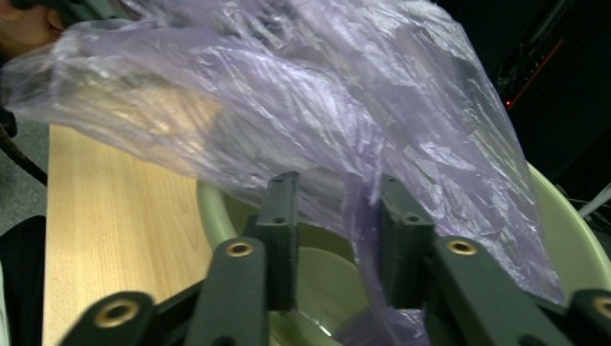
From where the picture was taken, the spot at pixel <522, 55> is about 1704 millimetres away.
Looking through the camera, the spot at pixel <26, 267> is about 328 millimetres away.
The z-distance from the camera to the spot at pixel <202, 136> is 127 millimetres.
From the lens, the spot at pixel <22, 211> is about 1003 millimetres away.
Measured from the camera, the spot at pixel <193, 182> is 387 millimetres away.
